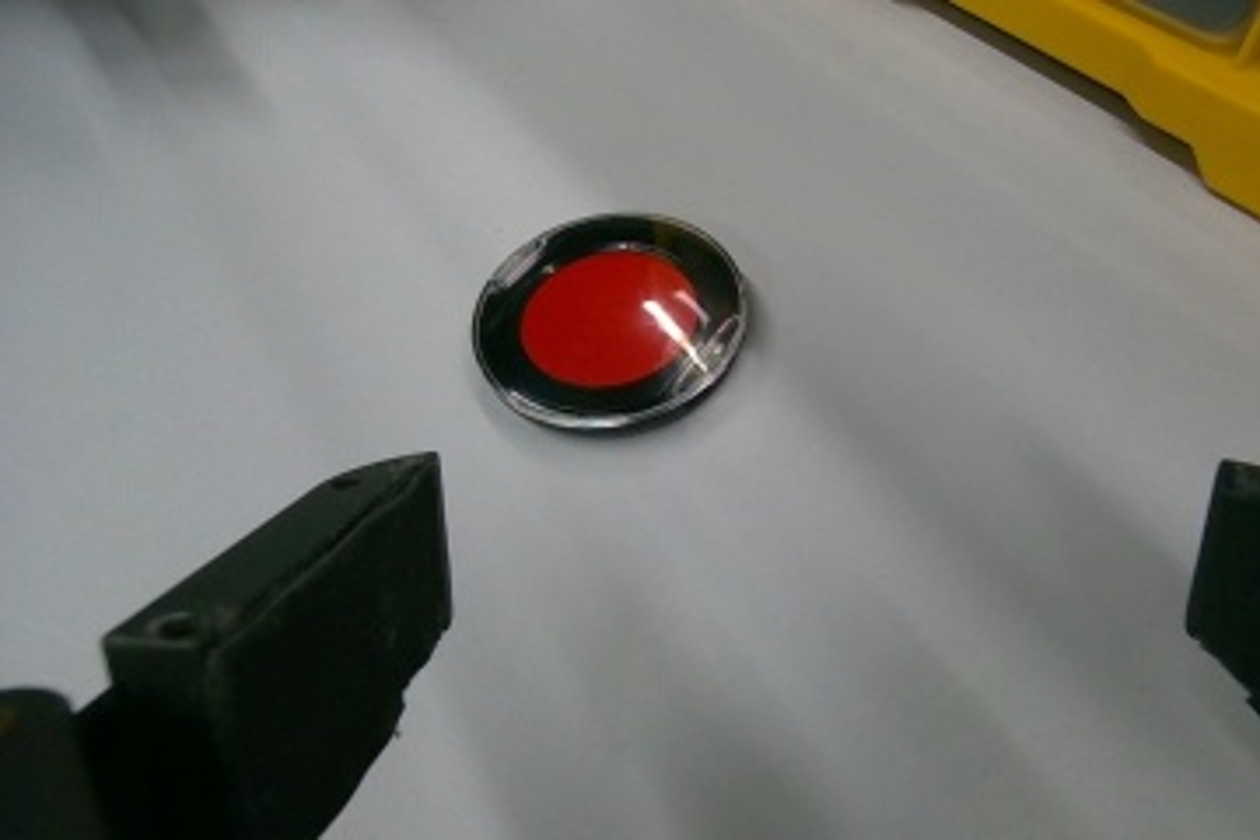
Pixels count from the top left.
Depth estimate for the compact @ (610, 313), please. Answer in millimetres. 171 millimetres or so.
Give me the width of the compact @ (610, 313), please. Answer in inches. Best guess: 2.4 inches.
